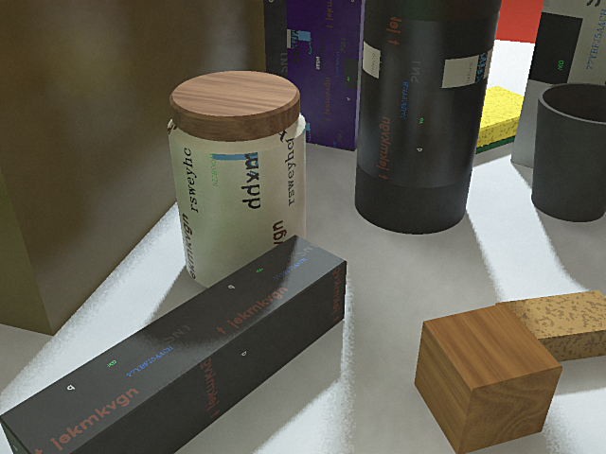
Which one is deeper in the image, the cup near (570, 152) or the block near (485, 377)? The cup.
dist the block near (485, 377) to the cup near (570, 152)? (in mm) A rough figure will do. Approx. 226 mm.
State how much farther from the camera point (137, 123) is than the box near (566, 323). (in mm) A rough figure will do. Approx. 75 mm.
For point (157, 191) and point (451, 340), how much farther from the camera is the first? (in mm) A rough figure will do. Approx. 165 mm.
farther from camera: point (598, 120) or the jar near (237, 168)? Point (598, 120).
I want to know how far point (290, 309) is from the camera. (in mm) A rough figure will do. Approx. 321 mm.
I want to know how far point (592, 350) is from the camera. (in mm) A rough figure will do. Approx. 341 mm.
